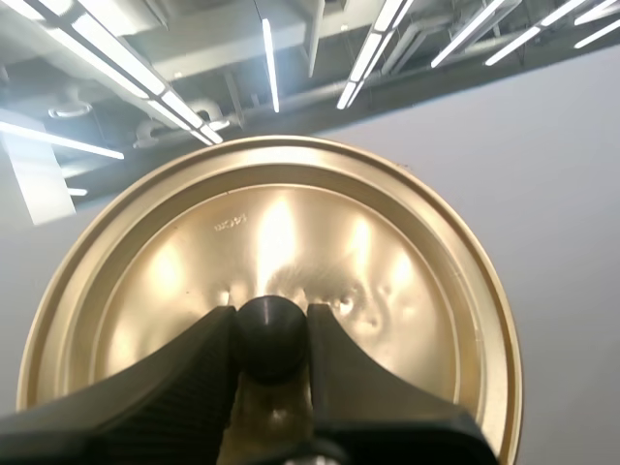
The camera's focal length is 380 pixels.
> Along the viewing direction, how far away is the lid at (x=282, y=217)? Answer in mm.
156 mm or so.
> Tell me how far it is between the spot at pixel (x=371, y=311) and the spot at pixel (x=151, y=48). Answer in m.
Roughly 3.953 m.
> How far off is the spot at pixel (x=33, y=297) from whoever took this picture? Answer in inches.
I'd estimate 18.7 in.
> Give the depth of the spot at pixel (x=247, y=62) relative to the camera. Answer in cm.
423.8 cm from the camera.
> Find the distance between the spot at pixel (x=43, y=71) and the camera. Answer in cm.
That's 299.6 cm.
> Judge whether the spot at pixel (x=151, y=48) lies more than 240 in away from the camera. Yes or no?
no
